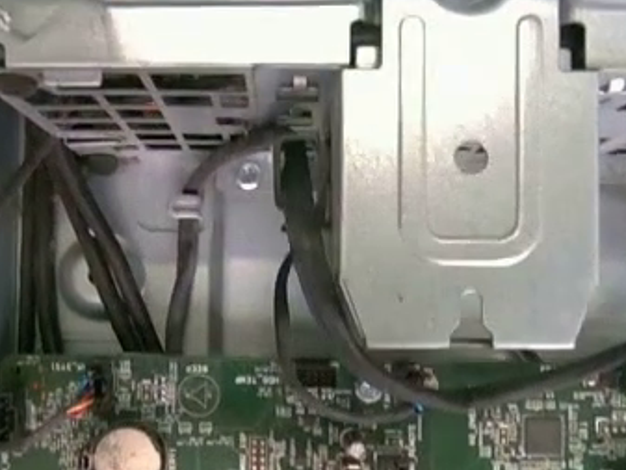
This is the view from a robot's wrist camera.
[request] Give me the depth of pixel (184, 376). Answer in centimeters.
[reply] Pixel (184, 376) sits about 21.5 centimeters away.
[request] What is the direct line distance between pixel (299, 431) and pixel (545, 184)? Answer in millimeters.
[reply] That's roughly 111 millimeters.
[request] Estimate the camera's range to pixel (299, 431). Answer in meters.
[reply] Roughly 0.216 meters.
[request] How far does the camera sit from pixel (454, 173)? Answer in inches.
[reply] That's 5.5 inches.
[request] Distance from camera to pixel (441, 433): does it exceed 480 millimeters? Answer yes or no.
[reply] no
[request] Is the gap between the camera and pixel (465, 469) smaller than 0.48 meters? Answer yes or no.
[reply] yes
